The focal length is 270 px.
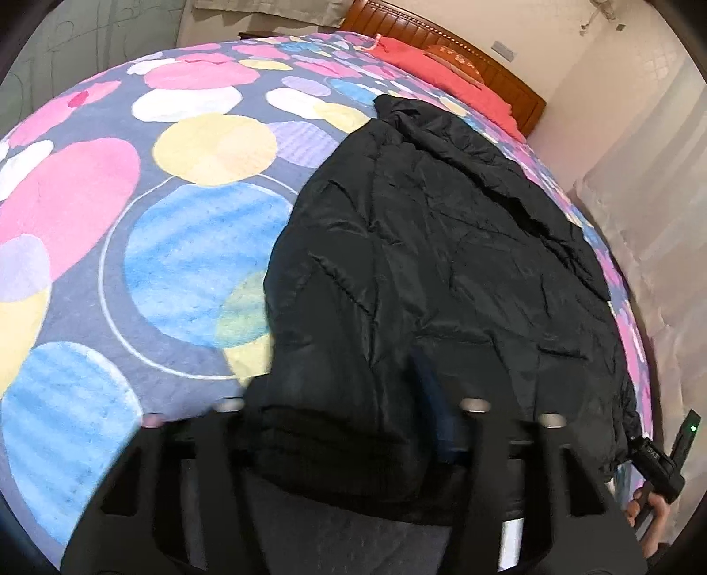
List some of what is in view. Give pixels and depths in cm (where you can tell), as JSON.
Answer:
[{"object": "black jacket", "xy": [442, 247], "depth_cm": 17.7}, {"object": "spotted bedspread", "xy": [131, 221], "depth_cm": 10.8}, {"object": "headboard", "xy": [442, 40]}]

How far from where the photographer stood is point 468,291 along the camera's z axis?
0.160 metres

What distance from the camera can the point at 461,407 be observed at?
2.81 inches

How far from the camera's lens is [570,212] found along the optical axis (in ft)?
2.316

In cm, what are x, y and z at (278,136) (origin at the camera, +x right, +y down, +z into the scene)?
(-6.7, -13.0, 20.1)

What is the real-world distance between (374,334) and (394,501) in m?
0.067

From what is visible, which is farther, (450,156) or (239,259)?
(450,156)

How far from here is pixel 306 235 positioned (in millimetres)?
126

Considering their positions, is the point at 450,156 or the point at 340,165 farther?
the point at 450,156

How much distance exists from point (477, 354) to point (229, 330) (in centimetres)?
12.3

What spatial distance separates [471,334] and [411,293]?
41 mm

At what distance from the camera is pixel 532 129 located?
4.573 feet

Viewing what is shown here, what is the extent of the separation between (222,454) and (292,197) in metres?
0.151

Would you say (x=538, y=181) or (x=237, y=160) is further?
(x=538, y=181)

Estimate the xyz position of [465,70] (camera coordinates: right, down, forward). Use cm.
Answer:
(57.8, -114.7, 100.4)

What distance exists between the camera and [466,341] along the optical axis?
136 mm

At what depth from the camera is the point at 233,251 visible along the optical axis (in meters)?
0.128

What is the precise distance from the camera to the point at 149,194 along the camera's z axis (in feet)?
0.396
